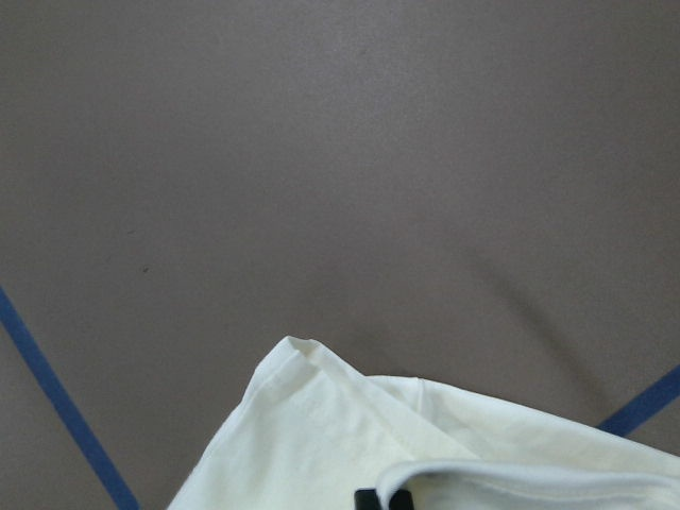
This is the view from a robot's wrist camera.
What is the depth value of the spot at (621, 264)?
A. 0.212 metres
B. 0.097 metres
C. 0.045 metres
A

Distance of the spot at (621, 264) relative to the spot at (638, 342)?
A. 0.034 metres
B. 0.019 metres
A

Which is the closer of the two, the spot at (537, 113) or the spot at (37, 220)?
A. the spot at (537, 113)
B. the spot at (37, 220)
A

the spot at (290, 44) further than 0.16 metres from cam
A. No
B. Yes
B

